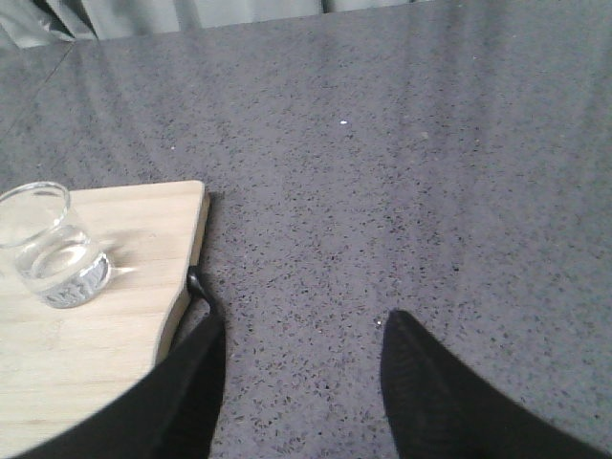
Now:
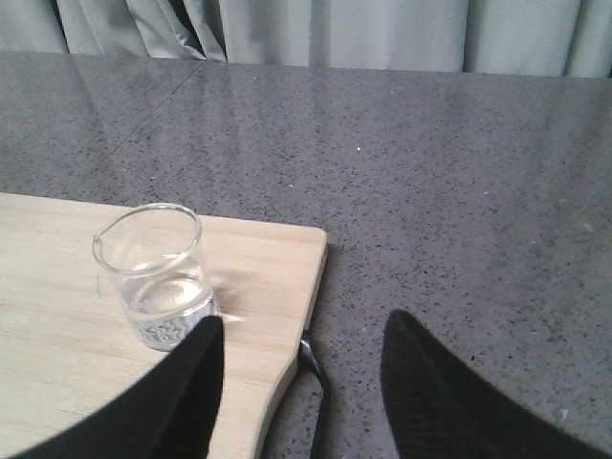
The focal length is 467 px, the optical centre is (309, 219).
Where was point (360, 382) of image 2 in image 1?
[243, 297]
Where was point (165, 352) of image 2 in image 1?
[69, 308]
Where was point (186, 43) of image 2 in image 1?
[51, 28]
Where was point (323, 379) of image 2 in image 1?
[211, 300]
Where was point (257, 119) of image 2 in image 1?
[134, 91]
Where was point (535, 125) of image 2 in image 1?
[386, 54]
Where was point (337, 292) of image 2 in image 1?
[221, 231]
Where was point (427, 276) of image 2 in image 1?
[296, 202]
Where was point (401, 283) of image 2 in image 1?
[275, 212]
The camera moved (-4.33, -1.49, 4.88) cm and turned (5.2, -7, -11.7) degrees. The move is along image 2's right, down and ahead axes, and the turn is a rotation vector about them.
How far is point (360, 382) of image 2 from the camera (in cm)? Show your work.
Match in image 1: (243, 297)
Lens distortion: small
Corrected for the turn = (243, 297) rotated by (-5.2, 7, 11.7) degrees = (281, 330)
Parallax in x = 281 - 360 = -79 px
Pixels from centre = 281 - 309 = -28 px
Depth = (focal length · move right - pixels from centre · move ahead) / parallax = (467 · (-4.33) - (-28) · 4.88) / (-79) = (-2022.11 - (-136.64)) / (-79) = -1885.47 / (-79) = 23.9 cm
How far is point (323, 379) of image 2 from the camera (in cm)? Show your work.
Match in image 1: (211, 300)
Lens distortion: small
Corrected for the turn = (211, 300) rotated by (-5.2, 7, 11.7) degrees = (249, 326)
Parallax in x = 249 - 323 = -74 px
Pixels from centre = 249 - 309 = -60 px
Depth = (focal length · move right - pixels from centre · move ahead) / parallax = (467 · (-4.33) - (-60) · 4.88) / (-74) = (-2022.11 - (-292.8)) / (-74) = -1729.31 / (-74) = 23.4 cm
